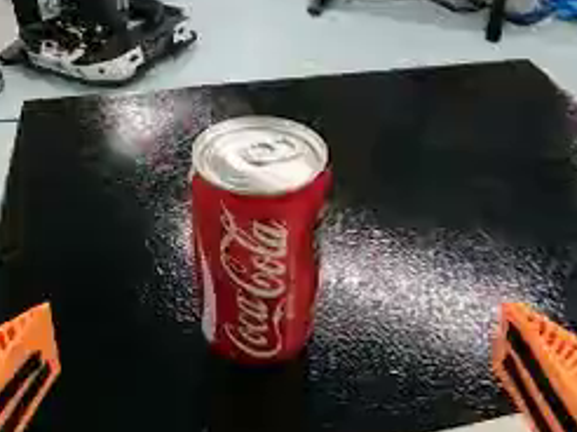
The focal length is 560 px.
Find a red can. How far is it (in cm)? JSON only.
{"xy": [261, 172], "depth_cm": 21.5}
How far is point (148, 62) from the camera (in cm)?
224.4
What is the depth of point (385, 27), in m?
2.71
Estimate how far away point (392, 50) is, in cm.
252.1
